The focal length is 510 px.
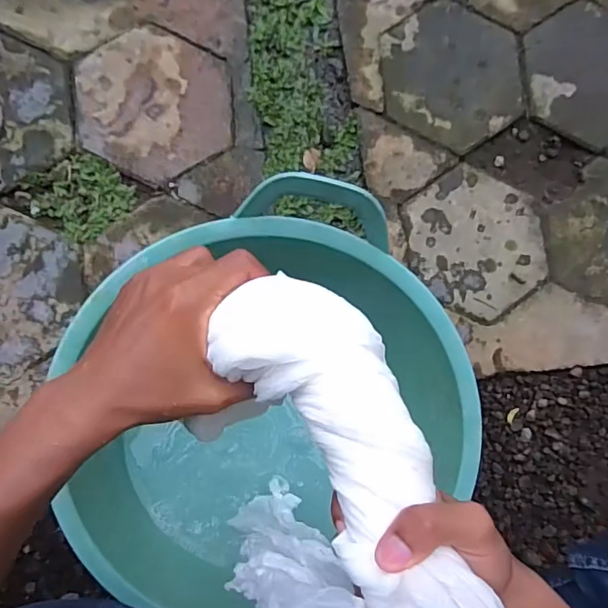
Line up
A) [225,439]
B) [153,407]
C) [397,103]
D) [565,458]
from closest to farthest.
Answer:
[153,407] → [225,439] → [565,458] → [397,103]

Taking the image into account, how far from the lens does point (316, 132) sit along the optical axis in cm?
72.9

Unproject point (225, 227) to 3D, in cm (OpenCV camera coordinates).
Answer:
(-7.1, -6.2, 48.4)

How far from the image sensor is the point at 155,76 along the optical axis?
71.1 cm

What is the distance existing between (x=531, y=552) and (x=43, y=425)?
0.608m

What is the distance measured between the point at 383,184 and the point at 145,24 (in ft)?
1.182

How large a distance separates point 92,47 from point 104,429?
0.594m

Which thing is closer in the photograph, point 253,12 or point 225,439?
point 225,439

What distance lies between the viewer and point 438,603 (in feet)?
0.595

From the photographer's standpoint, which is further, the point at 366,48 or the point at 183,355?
the point at 366,48

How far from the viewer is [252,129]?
710 millimetres

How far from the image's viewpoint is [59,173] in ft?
2.187

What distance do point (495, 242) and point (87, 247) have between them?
51.5 centimetres

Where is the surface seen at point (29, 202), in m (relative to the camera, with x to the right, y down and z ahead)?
(-0.332, -0.113, 0.652)

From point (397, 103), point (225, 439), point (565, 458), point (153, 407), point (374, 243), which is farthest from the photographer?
point (397, 103)

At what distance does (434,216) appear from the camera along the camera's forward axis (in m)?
0.699

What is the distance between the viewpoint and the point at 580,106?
76.7 cm

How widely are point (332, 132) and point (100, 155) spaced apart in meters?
0.296

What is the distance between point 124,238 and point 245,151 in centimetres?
18.9

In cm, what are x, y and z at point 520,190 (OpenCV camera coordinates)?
(28.9, -14.1, 72.8)

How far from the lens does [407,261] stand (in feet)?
2.216

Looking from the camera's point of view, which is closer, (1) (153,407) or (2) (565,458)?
(1) (153,407)

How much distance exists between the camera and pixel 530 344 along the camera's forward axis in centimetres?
66.3
